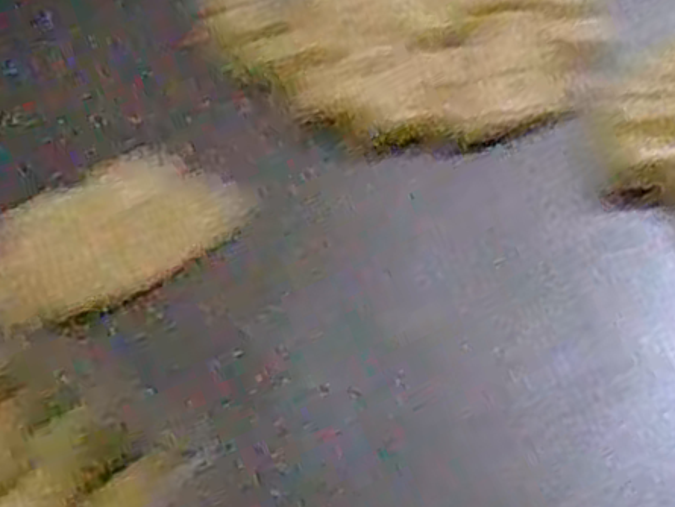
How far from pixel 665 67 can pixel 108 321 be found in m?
0.478

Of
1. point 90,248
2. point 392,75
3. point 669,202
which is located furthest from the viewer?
point 392,75

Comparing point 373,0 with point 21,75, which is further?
point 373,0

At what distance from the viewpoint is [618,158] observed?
0.742 metres

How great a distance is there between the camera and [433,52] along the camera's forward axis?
32.94 inches

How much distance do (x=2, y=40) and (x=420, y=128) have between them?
312 mm

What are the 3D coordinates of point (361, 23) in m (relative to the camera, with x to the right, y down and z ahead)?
(0.020, -0.190, 0.854)

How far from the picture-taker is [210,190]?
2.379 feet

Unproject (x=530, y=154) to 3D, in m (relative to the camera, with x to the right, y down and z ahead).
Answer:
(0.144, -0.074, 0.764)

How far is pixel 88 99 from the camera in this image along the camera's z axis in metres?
0.746

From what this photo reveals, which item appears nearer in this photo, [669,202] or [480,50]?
[669,202]

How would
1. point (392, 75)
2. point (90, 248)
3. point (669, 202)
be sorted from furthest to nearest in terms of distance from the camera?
1. point (392, 75)
2. point (669, 202)
3. point (90, 248)

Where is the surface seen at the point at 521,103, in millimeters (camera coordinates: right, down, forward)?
(140, -114, 781)

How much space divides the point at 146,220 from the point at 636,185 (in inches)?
13.62

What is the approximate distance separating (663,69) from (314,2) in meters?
0.291

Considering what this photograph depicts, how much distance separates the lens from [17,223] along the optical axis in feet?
2.176

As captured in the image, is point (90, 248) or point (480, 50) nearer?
point (90, 248)

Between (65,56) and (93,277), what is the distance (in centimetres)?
20.1

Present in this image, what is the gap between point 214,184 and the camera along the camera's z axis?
0.730m

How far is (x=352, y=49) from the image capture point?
0.839 meters

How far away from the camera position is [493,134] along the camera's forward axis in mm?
775

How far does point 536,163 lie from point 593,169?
0.043m

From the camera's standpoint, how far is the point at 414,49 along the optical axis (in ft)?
2.754
